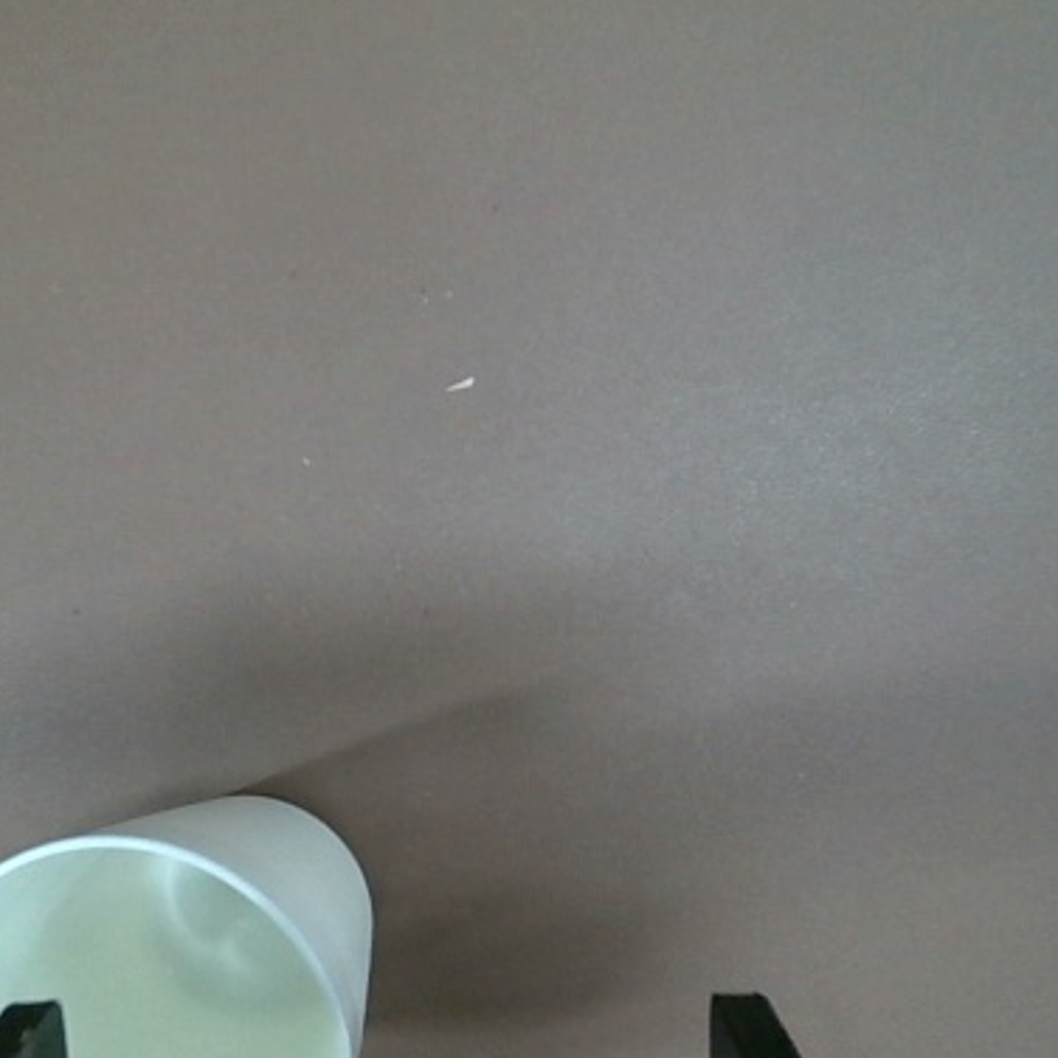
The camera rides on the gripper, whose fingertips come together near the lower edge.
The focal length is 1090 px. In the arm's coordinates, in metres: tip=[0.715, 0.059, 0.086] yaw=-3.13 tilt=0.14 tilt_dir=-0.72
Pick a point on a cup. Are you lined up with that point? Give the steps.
Cup: at (201, 935)
Going straight down, the gripper lands at: (449, 865)
Offset right in the picture ≈ -0.059 m
Offset up in the picture ≈ -0.017 m
Picture right, in the arm's axes = (cos(yaw), sin(yaw)) = (cos(-3.13), sin(-3.13)) = (-1.000, -0.012)
Picture up, in the arm's axes = (-sin(yaw), cos(yaw)) = (0.012, -1.000)
Move = offset right × picture right + offset up × picture up = -0.059 × (-1.000, -0.012) + (-0.017) × (0.012, -1.000) = (0.059, 0.018) m
New position = tip + move = (0.715, 0.059) + (0.059, 0.018) = (0.774, 0.077) m
Distance to move = √(0.059² + 0.018²) = 0.062 m
Lined up (within 0.02 m)? 0.062 ≥ 0.02, so no
